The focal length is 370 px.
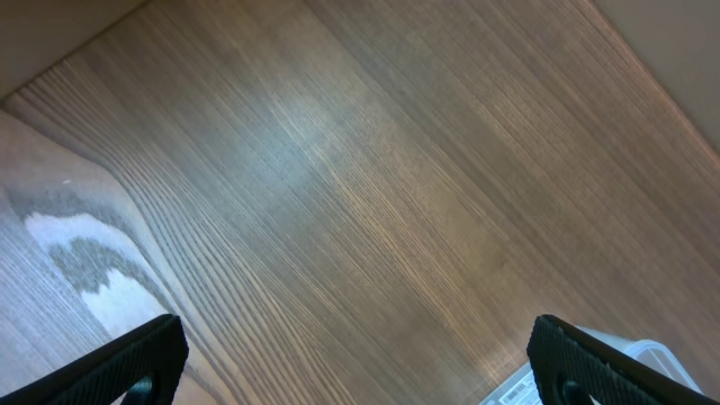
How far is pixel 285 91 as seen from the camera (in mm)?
399

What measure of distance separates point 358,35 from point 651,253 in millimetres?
419

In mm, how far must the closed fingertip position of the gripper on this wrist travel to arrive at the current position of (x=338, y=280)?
296

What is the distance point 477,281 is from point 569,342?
1.096 ft

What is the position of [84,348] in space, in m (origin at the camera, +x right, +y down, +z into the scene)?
(-0.278, 0.145, 0.363)

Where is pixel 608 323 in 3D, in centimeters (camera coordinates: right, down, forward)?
(27.6, 13.4, 40.5)

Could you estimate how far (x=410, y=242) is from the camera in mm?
396

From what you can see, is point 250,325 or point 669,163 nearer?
point 250,325

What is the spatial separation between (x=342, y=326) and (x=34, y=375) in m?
0.307

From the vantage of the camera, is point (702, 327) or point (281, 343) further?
point (702, 327)

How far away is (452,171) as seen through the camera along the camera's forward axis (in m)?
0.406

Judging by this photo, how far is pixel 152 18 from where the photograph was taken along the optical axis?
1.296 ft

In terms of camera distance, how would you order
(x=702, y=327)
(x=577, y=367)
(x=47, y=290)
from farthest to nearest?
(x=702, y=327)
(x=47, y=290)
(x=577, y=367)

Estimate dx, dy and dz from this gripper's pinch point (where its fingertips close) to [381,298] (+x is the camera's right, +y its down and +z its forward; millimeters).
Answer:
(23, 67, 293)

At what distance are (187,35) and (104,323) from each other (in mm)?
315

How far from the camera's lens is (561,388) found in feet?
0.272

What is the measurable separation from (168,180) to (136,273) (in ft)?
0.331

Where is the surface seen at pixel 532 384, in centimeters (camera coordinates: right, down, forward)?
(18.2, 19.2, 38.5)

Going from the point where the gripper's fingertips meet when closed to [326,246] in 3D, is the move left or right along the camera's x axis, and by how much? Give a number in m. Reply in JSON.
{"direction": "left", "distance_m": 0.036}

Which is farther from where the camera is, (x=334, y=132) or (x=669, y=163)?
(x=669, y=163)

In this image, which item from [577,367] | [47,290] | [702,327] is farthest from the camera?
[702,327]

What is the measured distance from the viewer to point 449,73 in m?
0.416

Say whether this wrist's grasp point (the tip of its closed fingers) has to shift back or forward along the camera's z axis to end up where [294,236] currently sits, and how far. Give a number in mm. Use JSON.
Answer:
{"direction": "forward", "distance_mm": 292}

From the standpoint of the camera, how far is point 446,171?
0.406 metres

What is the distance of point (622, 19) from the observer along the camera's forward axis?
0.427 meters

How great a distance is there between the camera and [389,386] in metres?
0.381

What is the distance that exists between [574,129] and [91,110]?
53.4 cm
